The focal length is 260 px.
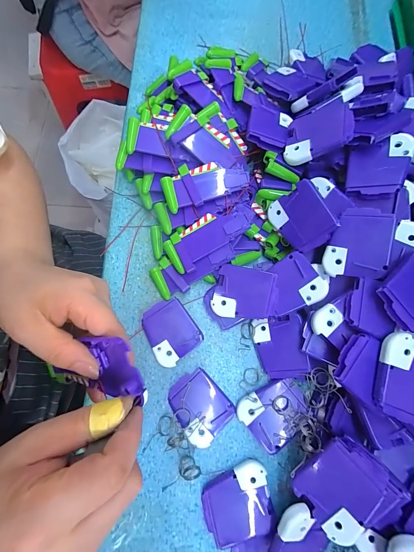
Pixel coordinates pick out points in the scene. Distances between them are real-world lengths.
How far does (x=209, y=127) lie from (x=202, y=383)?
0.879 feet

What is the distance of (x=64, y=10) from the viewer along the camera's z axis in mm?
573

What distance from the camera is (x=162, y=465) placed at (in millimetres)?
247

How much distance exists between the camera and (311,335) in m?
0.242

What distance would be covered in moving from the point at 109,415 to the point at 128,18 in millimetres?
811

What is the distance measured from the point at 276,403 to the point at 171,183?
0.246 metres

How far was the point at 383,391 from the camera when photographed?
198 mm

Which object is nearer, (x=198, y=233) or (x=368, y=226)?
(x=368, y=226)

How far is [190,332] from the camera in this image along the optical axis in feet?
0.896

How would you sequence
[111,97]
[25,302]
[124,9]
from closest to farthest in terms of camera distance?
[25,302]
[124,9]
[111,97]

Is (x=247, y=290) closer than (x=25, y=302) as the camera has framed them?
No

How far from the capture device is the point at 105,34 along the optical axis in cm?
59.1

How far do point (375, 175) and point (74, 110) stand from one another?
863 millimetres

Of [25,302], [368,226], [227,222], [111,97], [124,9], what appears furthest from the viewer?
[111,97]

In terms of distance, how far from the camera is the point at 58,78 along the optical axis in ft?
2.336

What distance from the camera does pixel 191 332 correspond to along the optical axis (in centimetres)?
27.3

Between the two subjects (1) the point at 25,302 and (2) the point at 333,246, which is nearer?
(1) the point at 25,302

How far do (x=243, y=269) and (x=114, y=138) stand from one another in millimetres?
732

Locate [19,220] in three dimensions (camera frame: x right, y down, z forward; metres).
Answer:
(-0.168, -0.050, 0.233)

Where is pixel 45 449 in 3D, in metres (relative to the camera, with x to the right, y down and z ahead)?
(-0.091, 0.098, 0.147)

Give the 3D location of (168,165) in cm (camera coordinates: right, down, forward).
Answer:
(-4.3, -12.2, 28.8)

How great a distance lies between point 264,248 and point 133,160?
0.173 meters

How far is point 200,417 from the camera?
25.4cm
